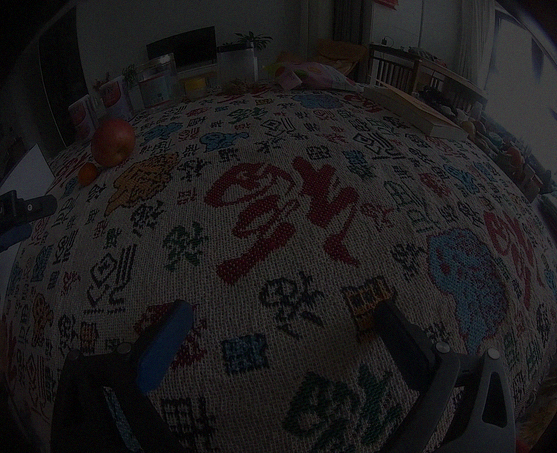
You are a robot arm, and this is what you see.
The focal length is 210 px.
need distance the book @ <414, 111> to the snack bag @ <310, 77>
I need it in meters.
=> Approximately 0.215 m.
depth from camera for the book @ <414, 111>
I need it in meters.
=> Approximately 0.268 m.
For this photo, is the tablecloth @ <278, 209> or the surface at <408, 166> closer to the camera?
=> The tablecloth @ <278, 209>.
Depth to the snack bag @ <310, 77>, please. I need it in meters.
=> Approximately 0.341 m.
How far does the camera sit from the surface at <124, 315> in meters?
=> Approximately 0.105 m.
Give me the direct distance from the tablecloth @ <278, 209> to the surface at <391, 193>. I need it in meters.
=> Approximately 0.100 m.
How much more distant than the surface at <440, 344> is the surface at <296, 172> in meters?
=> Approximately 0.125 m.
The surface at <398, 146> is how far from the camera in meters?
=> Approximately 0.222 m.
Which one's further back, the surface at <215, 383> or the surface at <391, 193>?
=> The surface at <391, 193>.
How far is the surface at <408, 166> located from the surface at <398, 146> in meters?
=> Approximately 0.045 m.
